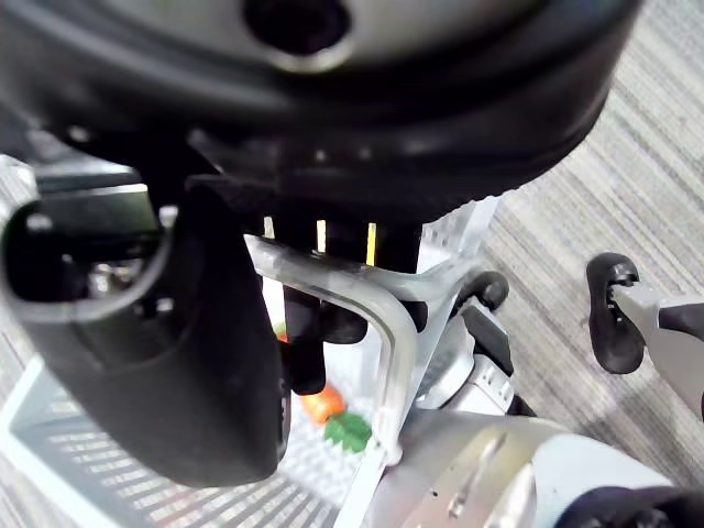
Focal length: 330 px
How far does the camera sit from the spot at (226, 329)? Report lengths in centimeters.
5.7 cm
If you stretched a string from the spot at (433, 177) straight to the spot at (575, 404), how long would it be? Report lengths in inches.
27.1 in
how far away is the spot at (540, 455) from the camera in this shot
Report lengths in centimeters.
11.9 cm
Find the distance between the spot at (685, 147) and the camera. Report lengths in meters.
0.522 m
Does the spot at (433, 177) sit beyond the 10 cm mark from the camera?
no
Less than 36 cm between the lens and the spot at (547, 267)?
no
